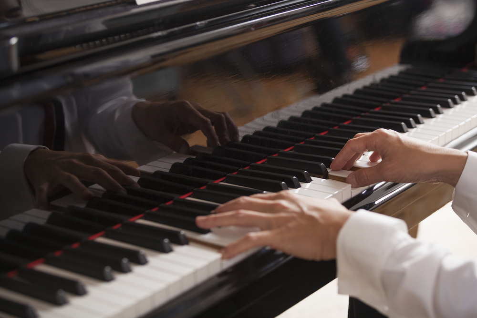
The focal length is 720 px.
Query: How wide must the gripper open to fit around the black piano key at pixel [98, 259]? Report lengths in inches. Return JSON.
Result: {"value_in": 0.5}
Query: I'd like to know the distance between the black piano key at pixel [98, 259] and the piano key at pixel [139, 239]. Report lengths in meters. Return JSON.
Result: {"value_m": 0.051}
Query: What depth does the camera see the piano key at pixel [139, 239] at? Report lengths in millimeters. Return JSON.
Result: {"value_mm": 762}
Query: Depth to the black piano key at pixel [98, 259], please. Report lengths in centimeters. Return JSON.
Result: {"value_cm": 73.0}
